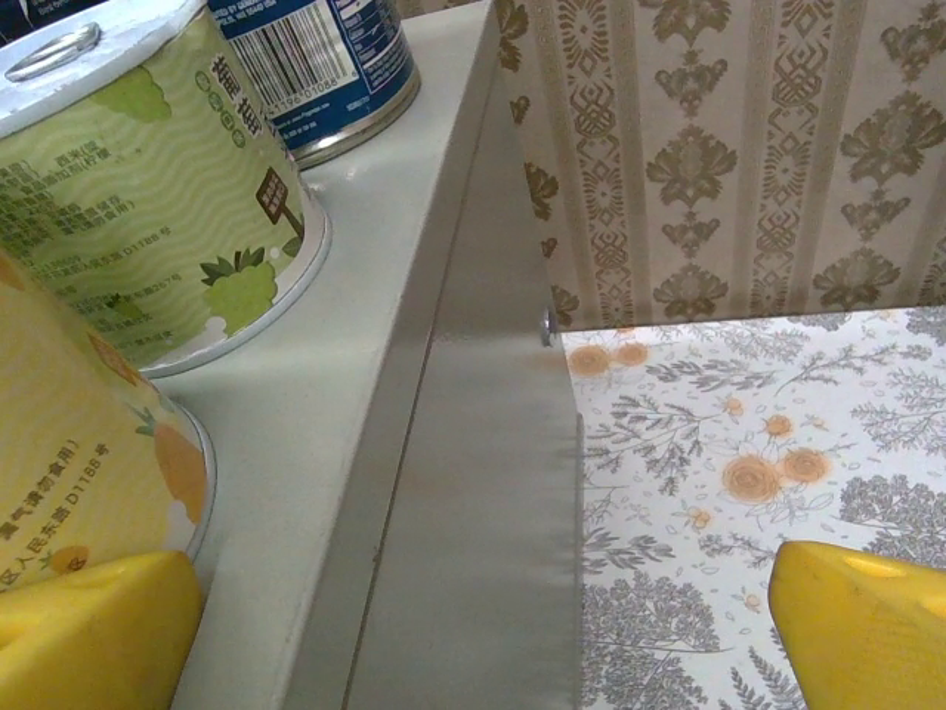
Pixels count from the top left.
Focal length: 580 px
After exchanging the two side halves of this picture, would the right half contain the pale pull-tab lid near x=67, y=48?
yes
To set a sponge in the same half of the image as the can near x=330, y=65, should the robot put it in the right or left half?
left
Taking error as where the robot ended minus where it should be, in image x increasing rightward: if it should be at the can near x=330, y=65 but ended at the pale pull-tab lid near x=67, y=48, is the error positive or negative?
negative
